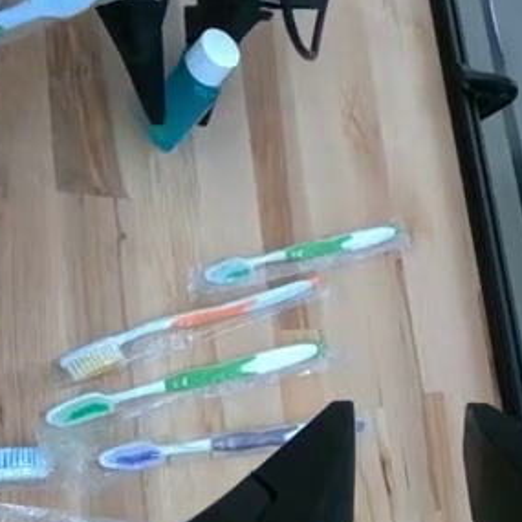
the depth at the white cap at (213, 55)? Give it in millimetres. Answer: 350
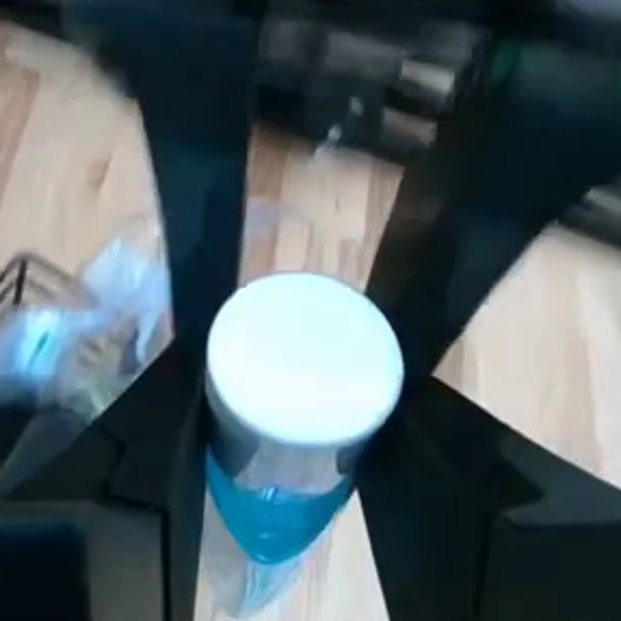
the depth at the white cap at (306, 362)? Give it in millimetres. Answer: 80
